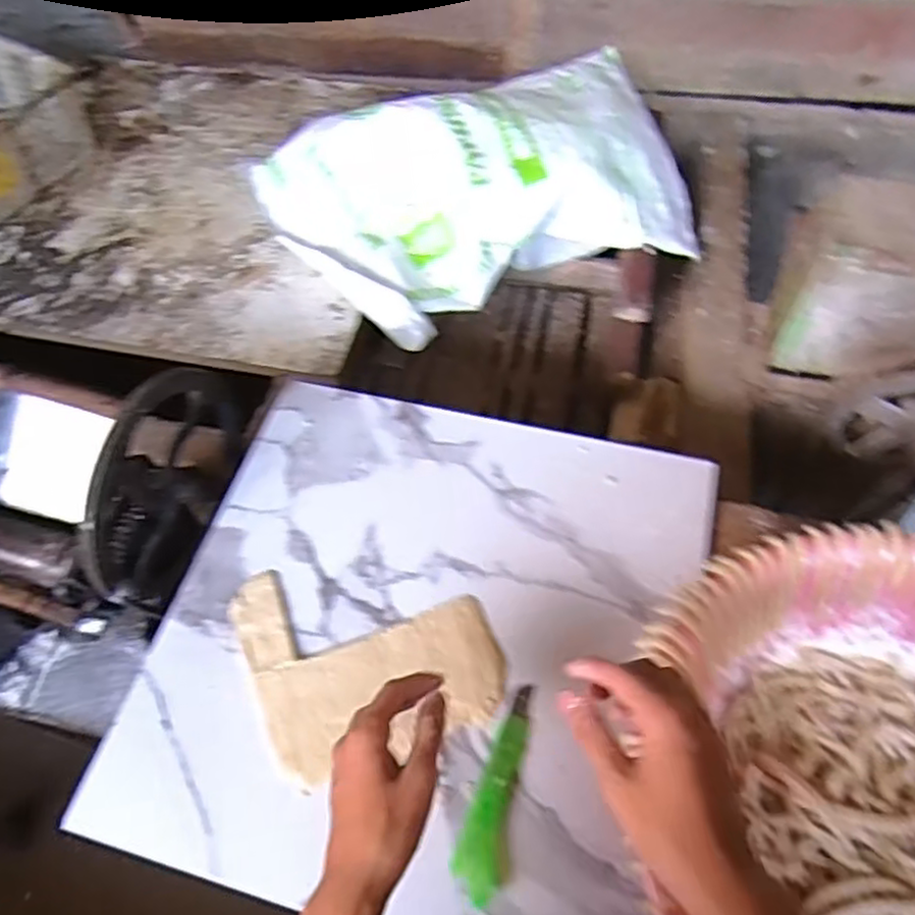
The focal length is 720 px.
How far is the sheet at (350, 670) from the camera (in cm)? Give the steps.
Edge pixels: (249, 675), (507, 675)
Physical size across the line of sight ≈ 24.3 cm
Size in the image = 507 - 249 = 258 px
Distance from the camera = focal length · physical size / size in the image = 720 · 24.3 / 258 = 67.8 cm
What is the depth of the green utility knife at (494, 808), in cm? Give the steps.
Edge pixels: (518, 687), (483, 910)
Physical size across the line of sight ≈ 19.0 cm
Size in the image = √((518 - 483)² + (910 - 687)²) = 226 px
Distance from the camera = focal length · physical size / size in the image = 720 · 19.0 / 226 = 60.5 cm
